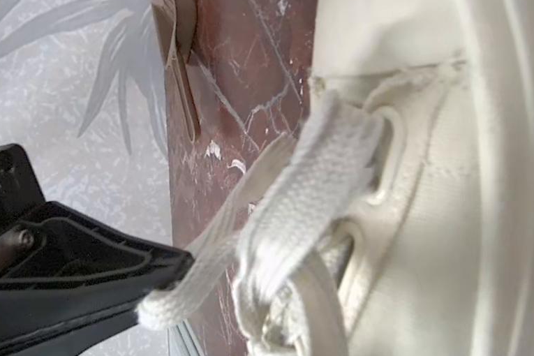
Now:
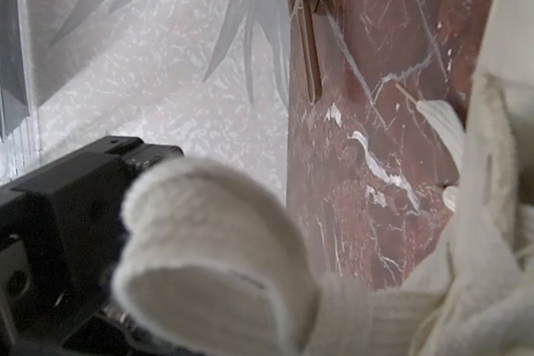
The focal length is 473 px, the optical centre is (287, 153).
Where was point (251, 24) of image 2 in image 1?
[124, 79]
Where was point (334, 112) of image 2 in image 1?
[213, 147]
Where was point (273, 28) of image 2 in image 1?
[146, 81]
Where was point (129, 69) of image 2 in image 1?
out of view
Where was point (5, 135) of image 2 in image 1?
out of view
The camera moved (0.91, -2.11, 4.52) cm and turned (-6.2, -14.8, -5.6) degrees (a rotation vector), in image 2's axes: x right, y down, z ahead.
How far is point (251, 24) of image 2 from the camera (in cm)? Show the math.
Match in image 1: (124, 79)
Lens distortion: small, but non-square pixels can throw off triangulation
Depth by eye ≈ 64.2 cm
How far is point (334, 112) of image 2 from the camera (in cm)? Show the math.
Match in image 1: (213, 147)
Lens distortion: small
Corrected for the turn = (213, 147) rotated by (6.2, 14.8, 5.6) degrees = (339, 94)
Disparity in y = 94 - 112 = -18 px
Pixels from centre = 94 - 153 = -59 px
Depth = (focal length × move down - pixels from centre × move ahead) / disparity = (473 × (-2.11) - (-59) × 4.52) / (-18) = (-998.03 - (-266.68)) / (-18) = -731.35 / (-18) = 40.6 cm
